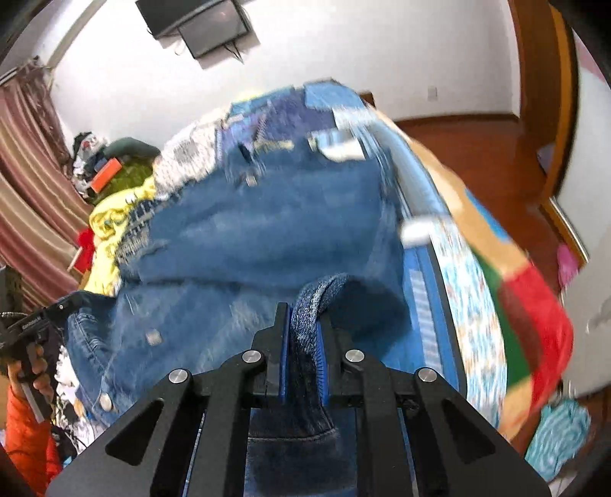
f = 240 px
The front-to-back separation from pixel 325,95 back to pixel 153,140 is 80.8 cm.
The front-to-back separation from pixel 484,288 back to pixel 229,169 is 25.2 cm.
The front-to-back separation from pixel 495,274 back to pixel 248,83 is 103.8 cm.
The distance separating pixel 495,274 and pixel 248,83 is roughly 160.9 cm.
From the lens, pixel 397,228 is about 22.9 cm away.
As the crow flies, pixel 325,95 to pixel 484,288 is 74.2 cm.
